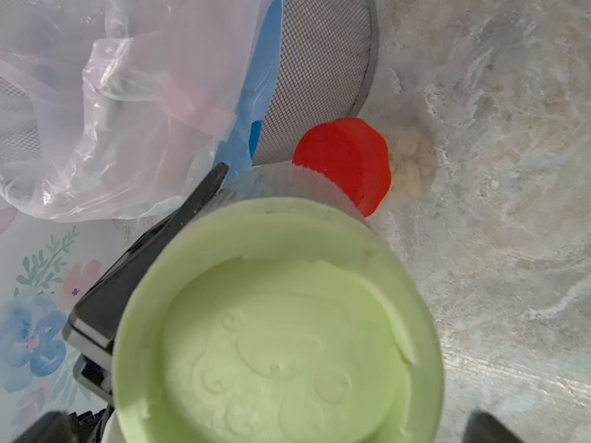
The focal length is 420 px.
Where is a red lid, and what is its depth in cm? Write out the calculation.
Pixel: (343, 149)
Edge pixels: (312, 129), (389, 187)
Apparent span = √((389 − 312)² + (187 − 129)²) = 96 px
True span ≈ 6.8 cm
Depth = focal length × true span ÷ apparent span = 420 × 6.8 ÷ 96 = 29.8 cm
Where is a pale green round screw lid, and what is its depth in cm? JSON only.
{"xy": [281, 377], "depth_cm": 9.7}
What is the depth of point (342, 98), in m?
0.380
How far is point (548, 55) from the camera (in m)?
0.317
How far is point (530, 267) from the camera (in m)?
0.337
